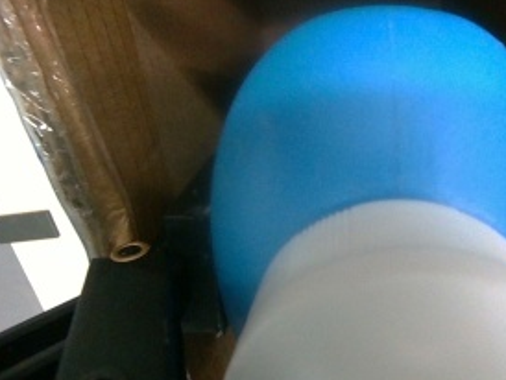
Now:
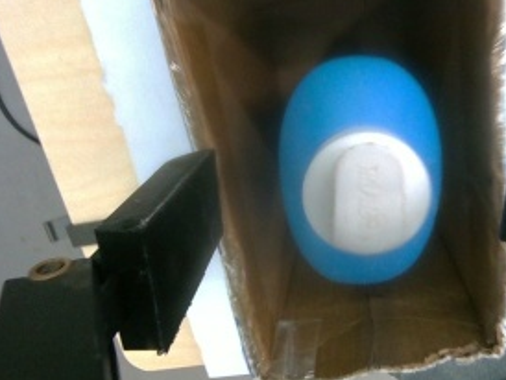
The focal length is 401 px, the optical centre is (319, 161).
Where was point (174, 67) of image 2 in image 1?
out of view
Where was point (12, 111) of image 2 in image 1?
out of view
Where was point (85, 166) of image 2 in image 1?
[6, 145]
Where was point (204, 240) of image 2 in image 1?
on the gripper
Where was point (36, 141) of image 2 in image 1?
out of view
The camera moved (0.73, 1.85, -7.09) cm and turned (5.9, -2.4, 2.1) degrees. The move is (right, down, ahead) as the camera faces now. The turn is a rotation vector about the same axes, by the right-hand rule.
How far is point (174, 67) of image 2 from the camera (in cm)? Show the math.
In image 1: out of view, so can't triangulate
Estimated depth ≈ 11.9 cm
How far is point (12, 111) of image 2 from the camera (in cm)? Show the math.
In image 1: out of view, so can't triangulate
Estimated depth ≈ 99.6 cm
